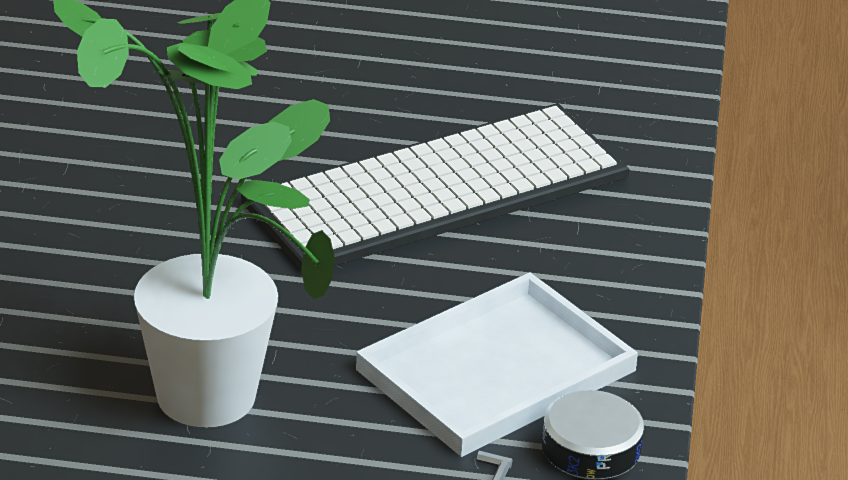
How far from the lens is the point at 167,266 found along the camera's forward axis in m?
2.389

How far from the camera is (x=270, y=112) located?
2789 millimetres

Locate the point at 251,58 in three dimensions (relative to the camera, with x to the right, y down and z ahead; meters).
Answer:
(-0.135, -0.142, 2.179)

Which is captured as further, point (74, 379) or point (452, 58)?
point (452, 58)

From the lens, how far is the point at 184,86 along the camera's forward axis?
282.0 cm

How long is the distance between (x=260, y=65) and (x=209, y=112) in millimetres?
630

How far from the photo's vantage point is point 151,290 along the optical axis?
2361mm

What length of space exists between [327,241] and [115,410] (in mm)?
359

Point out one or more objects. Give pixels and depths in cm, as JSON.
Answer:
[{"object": "tray", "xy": [494, 362], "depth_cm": 247.4}, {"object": "can", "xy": [592, 434], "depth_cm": 234.9}]

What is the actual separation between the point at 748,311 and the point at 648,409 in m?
1.627

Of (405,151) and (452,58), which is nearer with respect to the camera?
(405,151)

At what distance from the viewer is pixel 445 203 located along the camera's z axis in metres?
2.645

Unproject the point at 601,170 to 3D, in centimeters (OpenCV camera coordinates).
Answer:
(17.3, -6.8, 270.7)

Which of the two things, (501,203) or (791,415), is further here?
(791,415)

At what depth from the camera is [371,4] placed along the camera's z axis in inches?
116.78

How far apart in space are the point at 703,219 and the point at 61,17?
753 millimetres

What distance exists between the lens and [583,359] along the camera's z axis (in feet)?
8.147

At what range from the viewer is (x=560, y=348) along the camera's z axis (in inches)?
98.21
